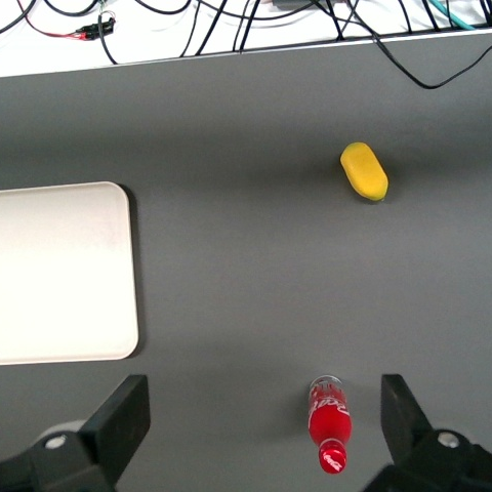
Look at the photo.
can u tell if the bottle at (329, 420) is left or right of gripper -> right
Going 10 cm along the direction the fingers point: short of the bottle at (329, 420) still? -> yes
